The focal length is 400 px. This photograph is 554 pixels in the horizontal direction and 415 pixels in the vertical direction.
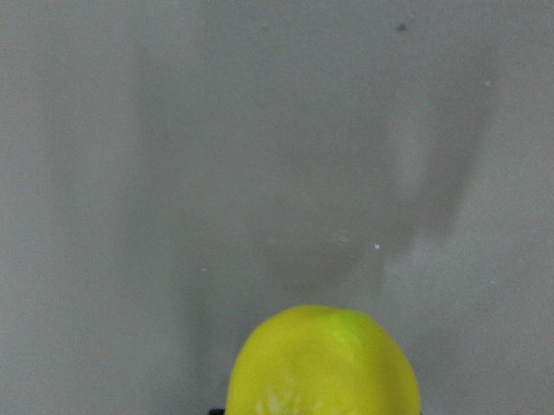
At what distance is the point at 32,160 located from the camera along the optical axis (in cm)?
20.4

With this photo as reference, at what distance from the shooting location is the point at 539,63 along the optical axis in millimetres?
158

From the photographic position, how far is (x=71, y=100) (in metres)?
0.19

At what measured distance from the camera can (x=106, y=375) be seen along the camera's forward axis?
0.793 ft

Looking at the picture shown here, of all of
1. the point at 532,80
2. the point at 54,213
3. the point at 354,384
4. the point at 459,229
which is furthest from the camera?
the point at 54,213

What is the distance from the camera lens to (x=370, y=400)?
117 millimetres

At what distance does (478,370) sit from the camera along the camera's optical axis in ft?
0.67

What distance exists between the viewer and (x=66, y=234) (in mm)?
215

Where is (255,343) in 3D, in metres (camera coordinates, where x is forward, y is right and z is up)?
(0.140, -0.008, -0.048)

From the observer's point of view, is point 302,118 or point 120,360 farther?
point 120,360

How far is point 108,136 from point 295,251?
0.351ft

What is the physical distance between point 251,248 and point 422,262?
0.272 ft

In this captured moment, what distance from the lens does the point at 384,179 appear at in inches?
7.11

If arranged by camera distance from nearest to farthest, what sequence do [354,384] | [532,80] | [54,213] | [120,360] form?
[354,384] → [532,80] → [54,213] → [120,360]

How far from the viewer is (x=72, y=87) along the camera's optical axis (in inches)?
7.45

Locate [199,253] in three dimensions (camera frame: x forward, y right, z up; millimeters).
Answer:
(206, -41, -25)

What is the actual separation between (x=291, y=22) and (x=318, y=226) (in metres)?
0.09

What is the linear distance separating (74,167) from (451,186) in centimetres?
18.2

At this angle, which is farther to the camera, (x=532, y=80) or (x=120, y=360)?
(x=120, y=360)

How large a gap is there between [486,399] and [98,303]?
0.21m

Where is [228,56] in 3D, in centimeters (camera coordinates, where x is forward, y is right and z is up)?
(17.4, -2.1, 6.5)

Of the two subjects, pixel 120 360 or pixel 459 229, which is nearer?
pixel 459 229

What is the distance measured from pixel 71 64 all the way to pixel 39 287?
12.8cm
